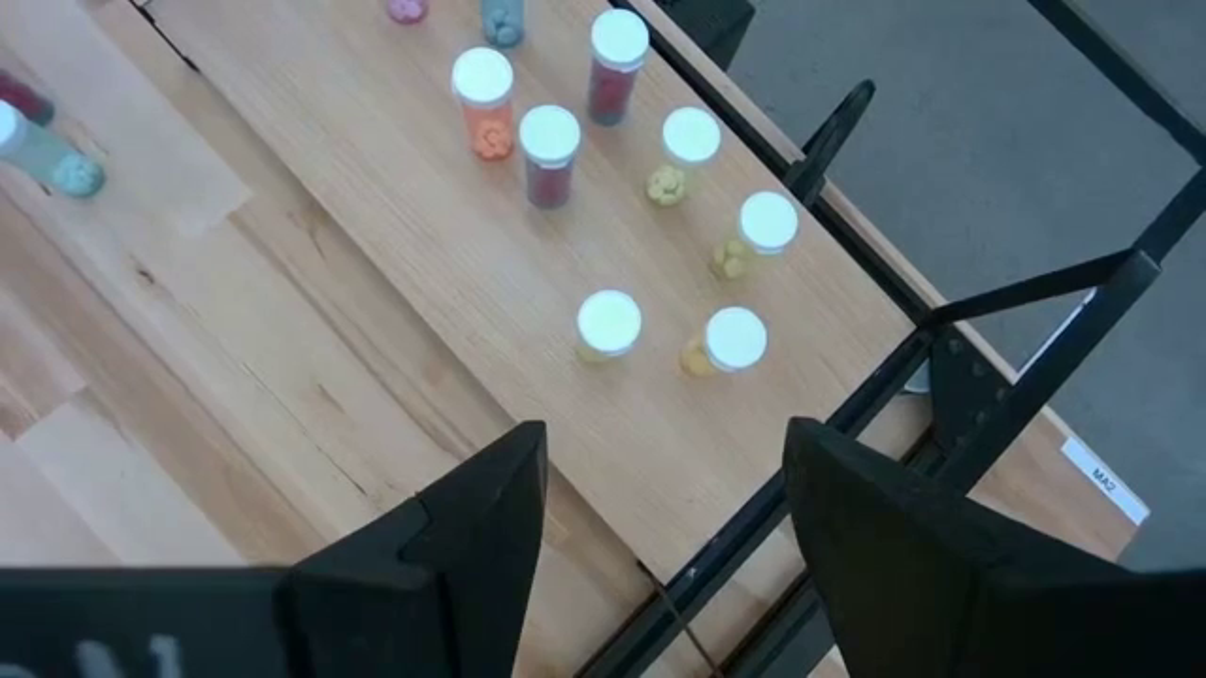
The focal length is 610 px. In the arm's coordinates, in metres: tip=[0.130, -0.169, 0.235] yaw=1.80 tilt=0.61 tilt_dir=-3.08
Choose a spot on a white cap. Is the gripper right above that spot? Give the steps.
White cap: at (735, 336)
Going straight down, the gripper lands at: (585, 475)
Offset right in the picture ≈ 0.058 m
Offset up in the picture ≈ 0.056 m
Picture right, in the arm's axes = (cos(yaw), sin(yaw)) = (cos(1.80), sin(1.80)) = (-0.227, 0.974)
Picture up, in the arm's axes = (-sin(yaw), cos(yaw)) = (-0.974, -0.227)
Move = offset right × picture right + offset up × picture up = 0.058 × (-0.227, 0.974) + 0.056 × (-0.974, -0.227) = (-0.068, 0.044) m
Goal = tip + move = (0.130, -0.169) + (-0.068, 0.044) = (0.062, -0.125) m
Length of the move = √((-0.068)² + 0.044²) = 0.081 m
Lined up (within 0.02 m)? 0.081 ≥ 0.02, so no
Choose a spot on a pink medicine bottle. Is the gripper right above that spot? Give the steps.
Pink medicine bottle: at (617, 29)
Going straight down, the gripper lands at: (585, 475)
Offset right in the picture ≈ 0.007 m
Offset up in the picture ≈ 0.196 m
Picture right, in the arm's axes = (cos(yaw), sin(yaw)) = (cos(1.80), sin(1.80)) = (-0.227, 0.974)
Picture up, in the arm's axes = (-sin(yaw), cos(yaw)) = (-0.974, -0.227)
Move = offset right × picture right + offset up × picture up = 0.007 × (-0.227, 0.974) + 0.196 × (-0.974, -0.227) = (-0.192, -0.038) m
Goal = tip + move = (0.130, -0.169) + (-0.192, -0.038) = (-0.062, -0.207) m
Length of the move = √((-0.192)² + (-0.038)²) = 0.196 m
Lined up (within 0.02 m)? 0.196 ≥ 0.02, so no
